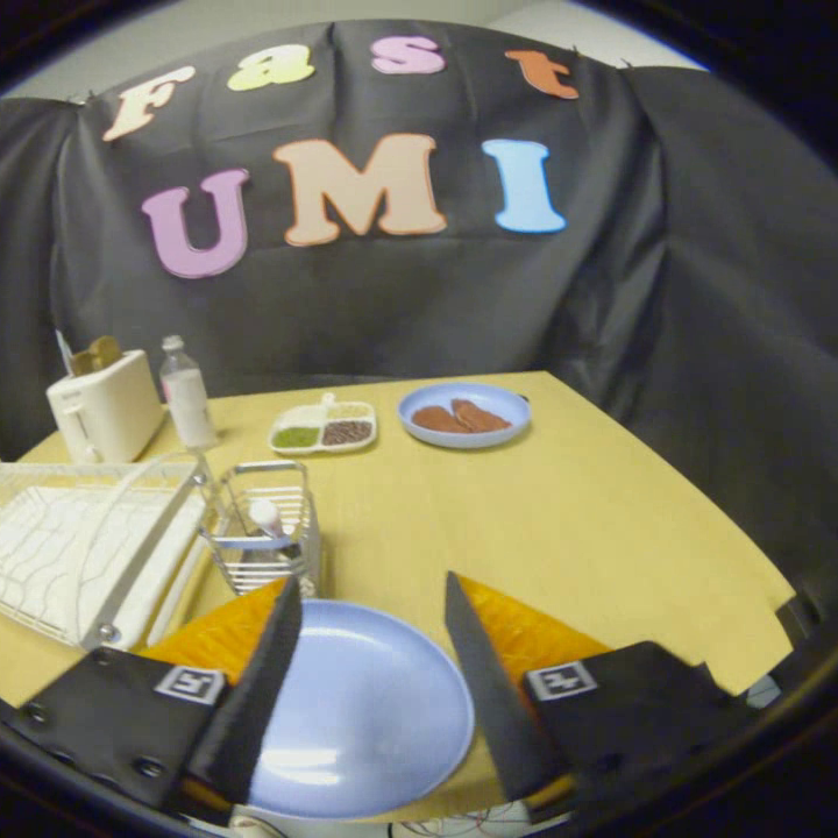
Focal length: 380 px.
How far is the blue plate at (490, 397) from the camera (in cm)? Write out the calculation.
Real size ~ 20.3 cm
Edges: (398, 411), (530, 420)
Apparent size = sqrt((530 - 398)**2 + (420 - 411)**2) = 132 px
Distance = focal length * real size / apparent size = 380 * 20.3 / 132 = 58.4 cm
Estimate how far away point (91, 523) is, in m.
0.377
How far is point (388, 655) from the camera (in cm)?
23.5
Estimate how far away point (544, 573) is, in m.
0.306
